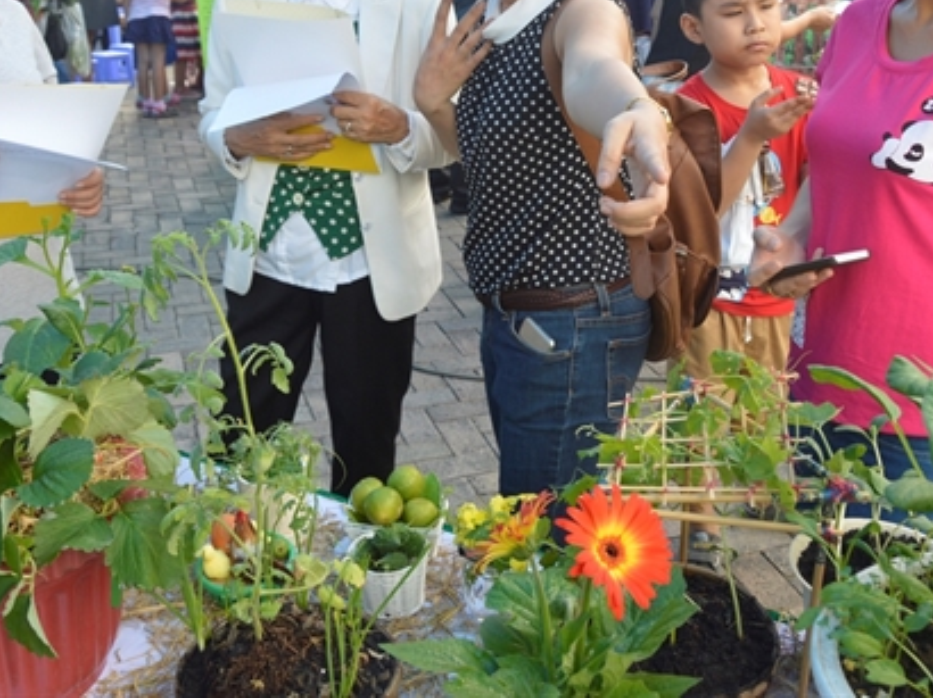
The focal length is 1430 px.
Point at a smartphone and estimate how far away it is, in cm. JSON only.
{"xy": [818, 264], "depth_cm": 161.2}
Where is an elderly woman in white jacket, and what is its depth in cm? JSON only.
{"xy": [331, 212], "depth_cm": 204.5}
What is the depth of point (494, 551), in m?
1.320
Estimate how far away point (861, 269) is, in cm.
161.8
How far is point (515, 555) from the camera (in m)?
1.323
